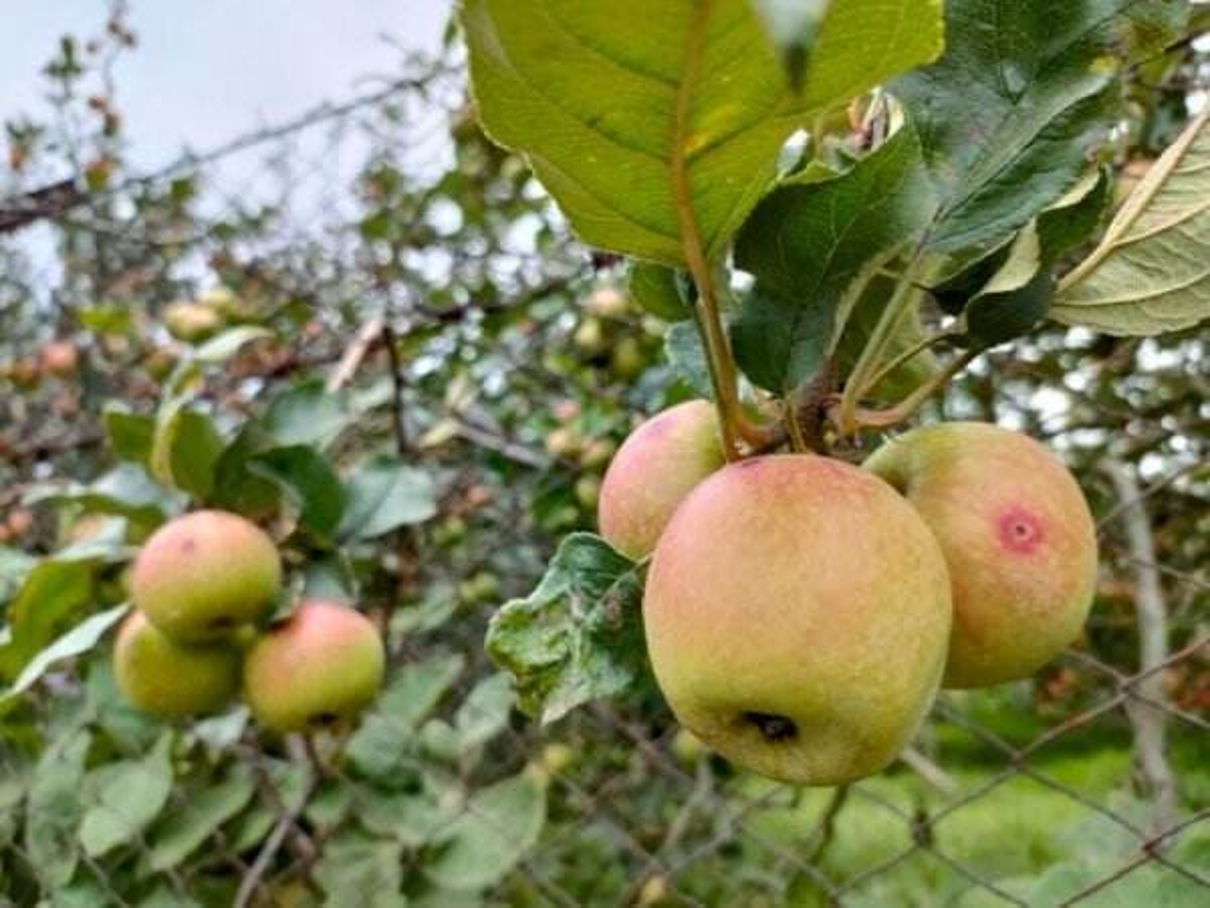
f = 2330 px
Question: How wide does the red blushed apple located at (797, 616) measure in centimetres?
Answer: about 6.1 centimeters

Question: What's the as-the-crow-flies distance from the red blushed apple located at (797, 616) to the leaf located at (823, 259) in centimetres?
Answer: about 8.4 centimeters

